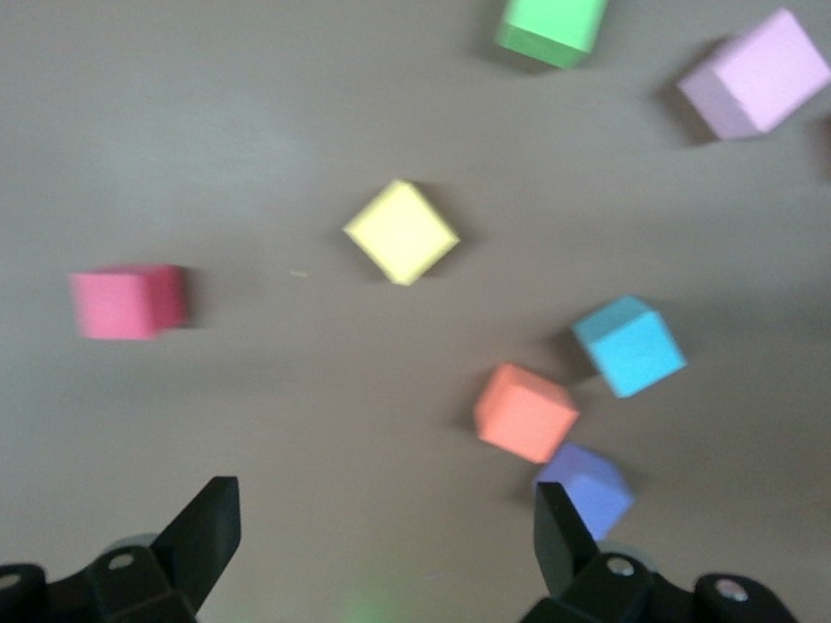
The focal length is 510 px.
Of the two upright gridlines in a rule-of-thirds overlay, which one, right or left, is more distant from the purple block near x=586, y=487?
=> left
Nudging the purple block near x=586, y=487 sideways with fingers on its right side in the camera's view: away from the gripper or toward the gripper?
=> toward the gripper
